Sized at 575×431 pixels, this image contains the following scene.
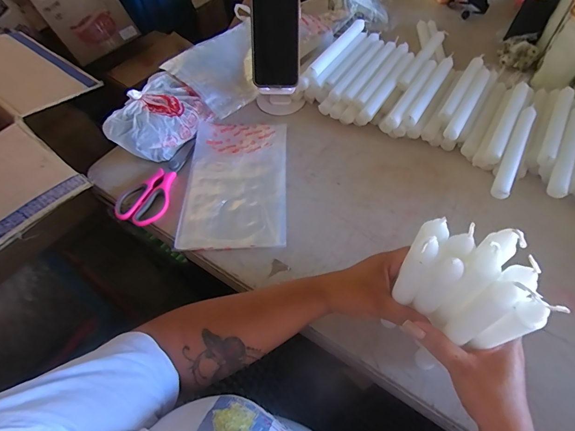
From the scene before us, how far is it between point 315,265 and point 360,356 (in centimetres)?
12.9

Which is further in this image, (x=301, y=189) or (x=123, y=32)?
(x=123, y=32)

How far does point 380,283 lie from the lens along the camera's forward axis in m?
0.340

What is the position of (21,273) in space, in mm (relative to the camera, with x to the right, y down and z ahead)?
(-521, 113, 696)

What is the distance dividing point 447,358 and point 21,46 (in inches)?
35.75

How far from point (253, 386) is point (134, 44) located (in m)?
1.521

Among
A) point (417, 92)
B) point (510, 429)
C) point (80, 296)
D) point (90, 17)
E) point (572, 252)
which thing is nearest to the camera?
point (510, 429)

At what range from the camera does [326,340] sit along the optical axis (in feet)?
1.353

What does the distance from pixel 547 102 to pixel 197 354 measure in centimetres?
66.0

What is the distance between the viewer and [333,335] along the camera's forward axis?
0.411m

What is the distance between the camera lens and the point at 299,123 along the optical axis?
0.625 meters

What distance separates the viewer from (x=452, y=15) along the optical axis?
86.4 centimetres

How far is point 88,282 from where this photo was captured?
1007 millimetres

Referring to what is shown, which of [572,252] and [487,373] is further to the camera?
[572,252]

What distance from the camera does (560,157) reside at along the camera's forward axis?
0.457 metres

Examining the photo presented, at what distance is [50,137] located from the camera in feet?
4.168

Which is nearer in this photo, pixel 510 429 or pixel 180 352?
pixel 510 429

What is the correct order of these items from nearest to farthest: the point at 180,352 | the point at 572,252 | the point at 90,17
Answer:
the point at 180,352
the point at 572,252
the point at 90,17

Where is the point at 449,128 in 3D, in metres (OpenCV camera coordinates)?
(0.256, -0.138, 0.521)

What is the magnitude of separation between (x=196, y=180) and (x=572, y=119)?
60.6 cm

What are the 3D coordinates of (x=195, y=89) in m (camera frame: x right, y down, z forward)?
(-0.156, -0.218, 0.593)

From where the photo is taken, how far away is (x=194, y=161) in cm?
58.0

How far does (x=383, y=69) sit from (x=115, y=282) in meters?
1.092
